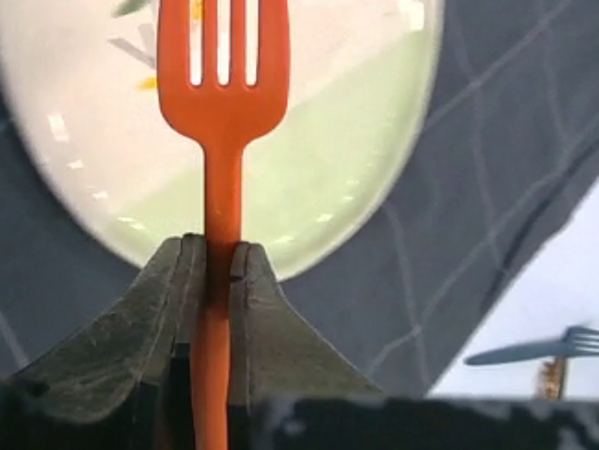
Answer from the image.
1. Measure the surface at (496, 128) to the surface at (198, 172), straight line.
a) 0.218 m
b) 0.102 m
a)
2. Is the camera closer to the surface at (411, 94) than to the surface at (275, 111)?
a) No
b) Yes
a)
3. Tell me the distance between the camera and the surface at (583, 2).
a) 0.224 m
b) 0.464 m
b)
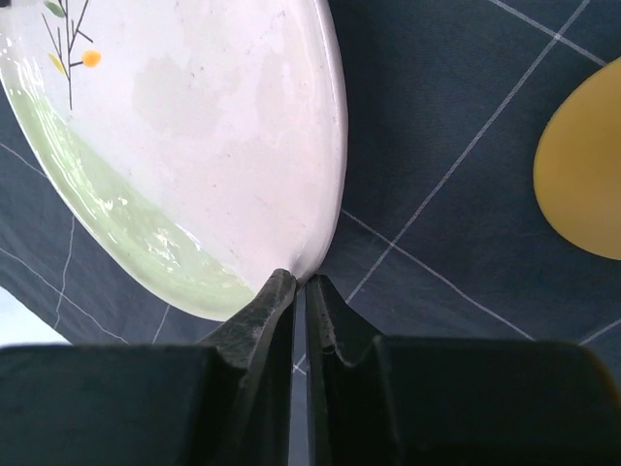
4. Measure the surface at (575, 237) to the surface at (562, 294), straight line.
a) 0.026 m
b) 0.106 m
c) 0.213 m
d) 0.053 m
a)
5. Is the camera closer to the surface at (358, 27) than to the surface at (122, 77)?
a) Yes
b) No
a)
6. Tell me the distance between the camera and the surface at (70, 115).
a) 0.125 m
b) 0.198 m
b)
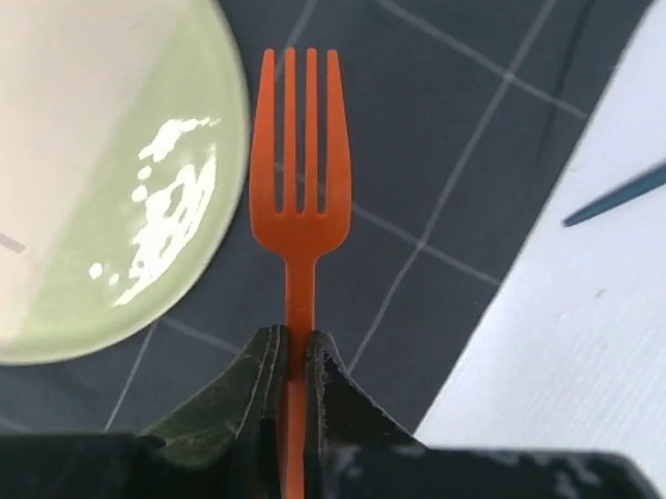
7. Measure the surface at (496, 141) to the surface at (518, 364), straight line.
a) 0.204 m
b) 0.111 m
b)
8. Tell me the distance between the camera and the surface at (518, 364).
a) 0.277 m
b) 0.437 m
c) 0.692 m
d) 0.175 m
a)
